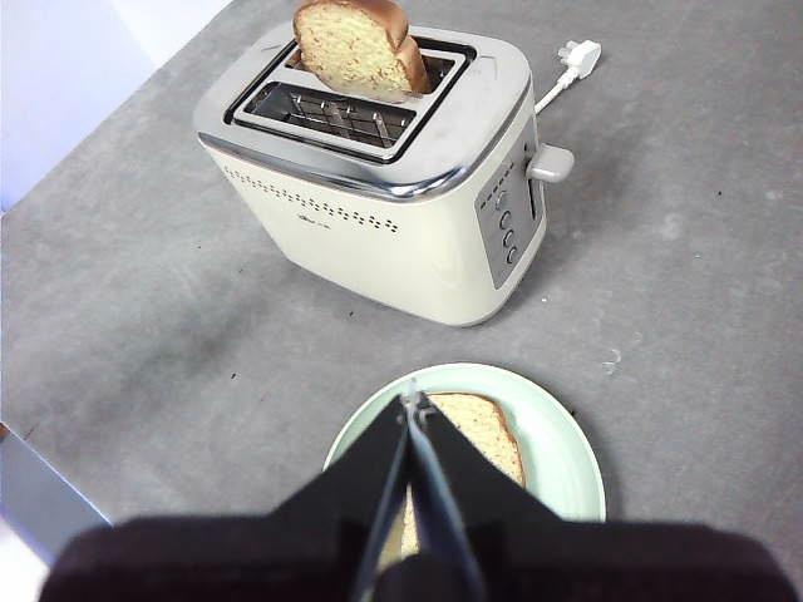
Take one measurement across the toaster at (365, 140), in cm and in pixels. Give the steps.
Real span ≈ 28.6 cm
Opposite edges: (217, 80), (543, 213)
Span in pixels = √((543 - 217)² + (213 - 80)²) = 352 px
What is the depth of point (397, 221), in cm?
37.0
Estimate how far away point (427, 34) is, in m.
0.42
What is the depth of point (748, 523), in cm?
36.1
